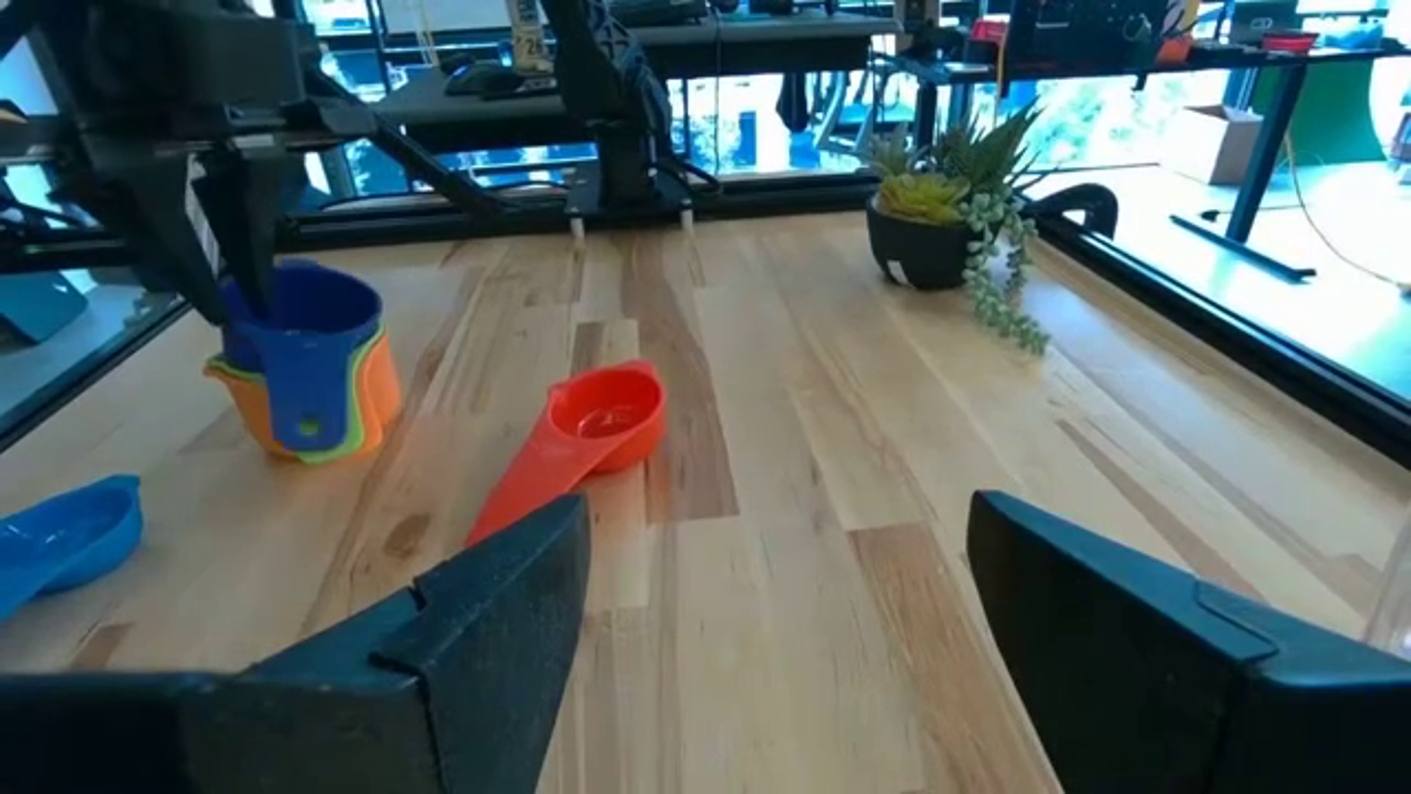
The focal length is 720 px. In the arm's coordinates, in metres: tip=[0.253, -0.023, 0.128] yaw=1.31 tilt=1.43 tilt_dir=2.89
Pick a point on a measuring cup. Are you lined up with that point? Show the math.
Measuring cup: pixel (596, 440)
Going straight down, the gripper lands: below the picture
Error right in the picture ≈ -0.073 m
Error up in the picture ≈ 0.201 m
Picture right, in the arm's axes = (cos(yaw), sin(yaw)) = (cos(1.31), sin(1.31)) = (0.258, 0.966)
Picture up, in the arm's axes = (-sin(yaw), cos(yaw)) = (-0.966, 0.258)
Move = error right * picture right + error up * picture up = -0.073 * (0.258, 0.966) + 0.201 * (-0.966, 0.258) = (-0.213, -0.019) m
New position = tip + move = (0.253, -0.023) + (-0.213, -0.019) = (0.040, -0.042) m
Distance to move = sqrt((-0.213)^2 + (-0.019)^2) = 0.214 m
Lined up (within 0.02 m)? 0.214 >= 0.02, so no
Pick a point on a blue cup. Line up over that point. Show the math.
Blue cup: pixel (296, 345)
Going straight down, the gripper lands: below the picture
Error right in the picture ≈ -0.214 m
Error up in the picture ≈ 0.218 m
Picture right, in the arm's axes = (cos(yaw), sin(yaw)) = (cos(1.31), sin(1.31)) = (0.258, 0.966)
Picture up, in the arm's axes = (-sin(yaw), cos(yaw)) = (-0.966, 0.258)
Move = error right * picture right + error up * picture up = -0.214 * (0.258, 0.966) + 0.218 * (-0.966, 0.258) = (-0.266, -0.150) m
New position = tip + move = (0.253, -0.023) + (-0.266, -0.150) = (-0.013, -0.173) m
Distance to move = sqrt((-0.266)^2 + (-0.150)^2) = 0.305 m
Lined up before the move (within 0.02 m)? 0.305 >= 0.02, so no
